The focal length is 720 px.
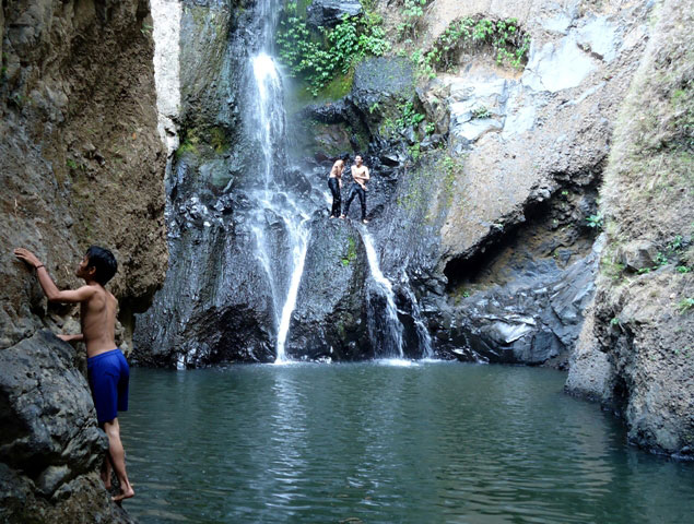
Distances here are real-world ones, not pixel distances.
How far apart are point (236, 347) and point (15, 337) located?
37.6ft

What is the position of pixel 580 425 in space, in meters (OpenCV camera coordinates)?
(2.94, 2.05, 9.09)

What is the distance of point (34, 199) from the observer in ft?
14.4

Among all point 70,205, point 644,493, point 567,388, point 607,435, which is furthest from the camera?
point 567,388

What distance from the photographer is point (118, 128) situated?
629cm

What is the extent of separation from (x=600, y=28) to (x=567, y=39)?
78 cm

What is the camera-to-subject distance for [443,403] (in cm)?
1025

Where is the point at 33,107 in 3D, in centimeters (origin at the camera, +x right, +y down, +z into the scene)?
(-204, -100, 470)

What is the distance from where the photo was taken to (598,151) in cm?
1650

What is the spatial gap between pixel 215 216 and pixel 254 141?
3785 mm

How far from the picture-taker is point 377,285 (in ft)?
54.9

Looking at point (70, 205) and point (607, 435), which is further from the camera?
point (607, 435)

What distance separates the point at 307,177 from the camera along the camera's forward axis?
20250 mm

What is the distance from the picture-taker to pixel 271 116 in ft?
67.5

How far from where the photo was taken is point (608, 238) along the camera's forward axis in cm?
1010

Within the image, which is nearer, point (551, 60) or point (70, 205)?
point (70, 205)

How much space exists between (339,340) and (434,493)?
9556 millimetres

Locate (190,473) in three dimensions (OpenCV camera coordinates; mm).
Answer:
(-1395, 1887, 6461)

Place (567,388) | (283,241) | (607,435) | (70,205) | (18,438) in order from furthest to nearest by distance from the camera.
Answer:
(283,241) > (567,388) > (607,435) > (70,205) > (18,438)

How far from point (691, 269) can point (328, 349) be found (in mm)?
8925

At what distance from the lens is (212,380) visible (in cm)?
1213

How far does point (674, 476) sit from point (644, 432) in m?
0.93
